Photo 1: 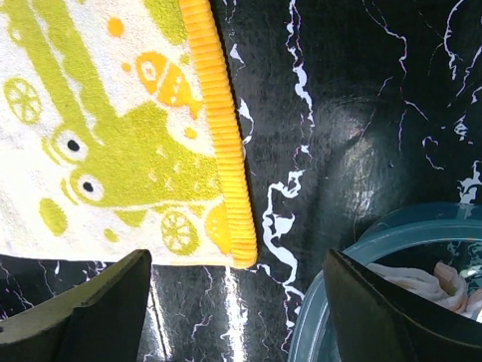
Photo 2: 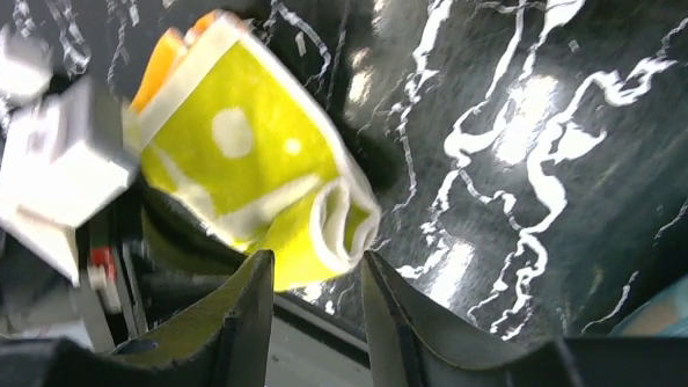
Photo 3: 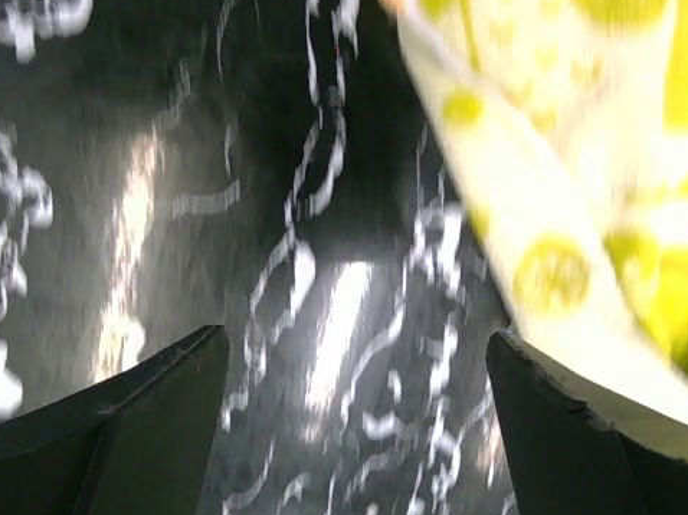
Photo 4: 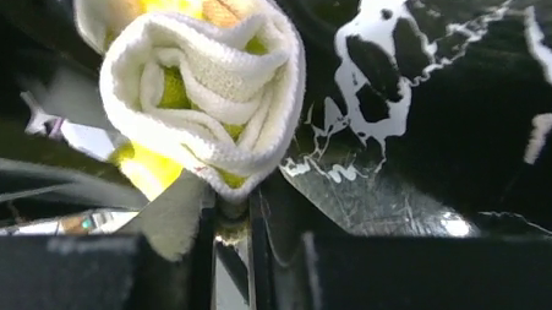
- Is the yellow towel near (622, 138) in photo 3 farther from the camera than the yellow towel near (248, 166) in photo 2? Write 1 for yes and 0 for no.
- 0
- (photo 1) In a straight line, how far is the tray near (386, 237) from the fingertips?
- 7.2 centimeters
